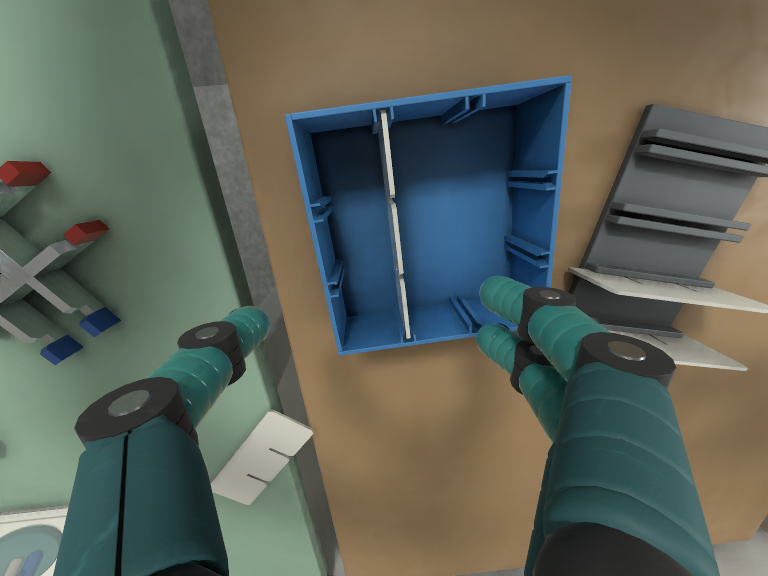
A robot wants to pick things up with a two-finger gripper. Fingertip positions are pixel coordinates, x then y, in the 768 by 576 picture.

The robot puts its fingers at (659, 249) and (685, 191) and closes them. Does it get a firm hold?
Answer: Yes

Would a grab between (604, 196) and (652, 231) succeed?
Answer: No

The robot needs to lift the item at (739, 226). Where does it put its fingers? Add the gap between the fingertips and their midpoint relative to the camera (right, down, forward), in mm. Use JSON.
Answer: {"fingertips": [[659, 246], [685, 195]], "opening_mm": 36, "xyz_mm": [210, -48, 209]}

